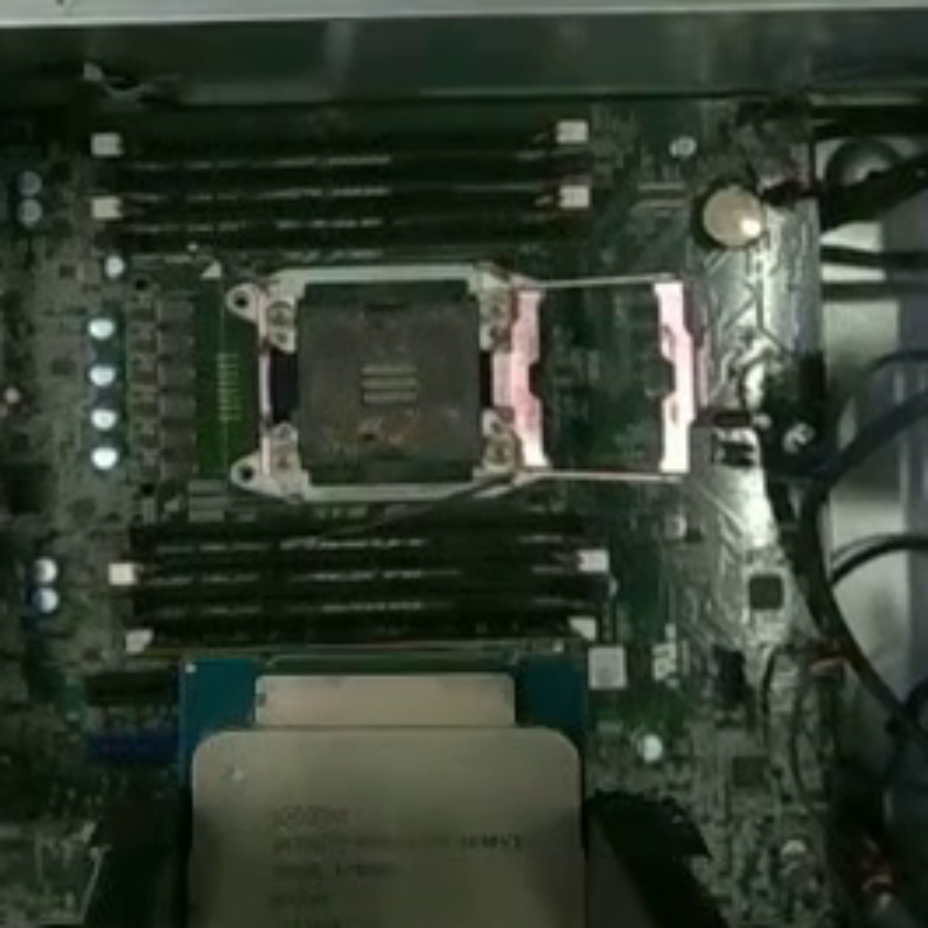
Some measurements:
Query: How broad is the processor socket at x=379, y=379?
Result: Around 8.7 cm.
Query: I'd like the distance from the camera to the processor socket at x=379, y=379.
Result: Around 45.2 cm.
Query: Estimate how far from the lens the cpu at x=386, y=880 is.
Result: Around 15.1 cm.
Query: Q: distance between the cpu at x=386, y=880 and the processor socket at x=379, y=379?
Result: Around 30.4 cm.
